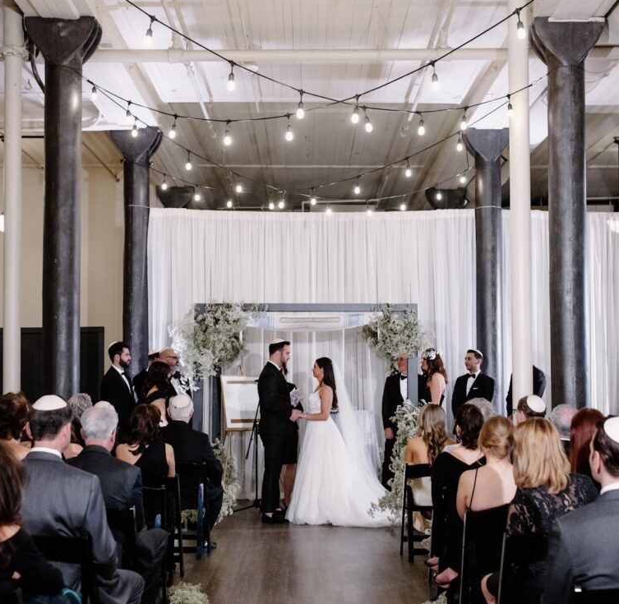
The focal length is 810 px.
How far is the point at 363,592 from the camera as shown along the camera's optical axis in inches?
214

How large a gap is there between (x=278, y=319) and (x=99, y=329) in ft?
16.7

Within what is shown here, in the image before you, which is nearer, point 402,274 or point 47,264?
point 47,264

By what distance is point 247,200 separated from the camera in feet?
58.2

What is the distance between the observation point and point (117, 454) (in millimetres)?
5420

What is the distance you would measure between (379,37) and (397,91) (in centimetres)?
144

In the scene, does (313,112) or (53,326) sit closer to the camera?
(53,326)

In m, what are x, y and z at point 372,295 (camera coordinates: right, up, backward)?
(0.88, 0.09, -11.27)

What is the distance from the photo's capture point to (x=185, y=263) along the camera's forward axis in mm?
11032

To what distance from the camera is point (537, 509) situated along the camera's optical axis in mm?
3360

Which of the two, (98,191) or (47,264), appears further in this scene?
(98,191)

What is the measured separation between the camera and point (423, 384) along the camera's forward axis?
33.1ft

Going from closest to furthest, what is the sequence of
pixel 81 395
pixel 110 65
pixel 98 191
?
pixel 81 395
pixel 110 65
pixel 98 191

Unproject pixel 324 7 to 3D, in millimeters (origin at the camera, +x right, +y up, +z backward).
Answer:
(144, 2860, -7859)

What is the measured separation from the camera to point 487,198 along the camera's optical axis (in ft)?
34.4

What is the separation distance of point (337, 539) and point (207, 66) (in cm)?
517

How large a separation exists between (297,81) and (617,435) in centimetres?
742

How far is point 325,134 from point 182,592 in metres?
8.97

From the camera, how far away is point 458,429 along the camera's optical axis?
502cm

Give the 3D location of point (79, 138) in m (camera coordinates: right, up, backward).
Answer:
(-2.08, 1.48, -7.33)

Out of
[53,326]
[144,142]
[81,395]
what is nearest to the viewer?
[81,395]

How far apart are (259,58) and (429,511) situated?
182 inches

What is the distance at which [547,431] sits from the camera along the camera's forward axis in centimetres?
350
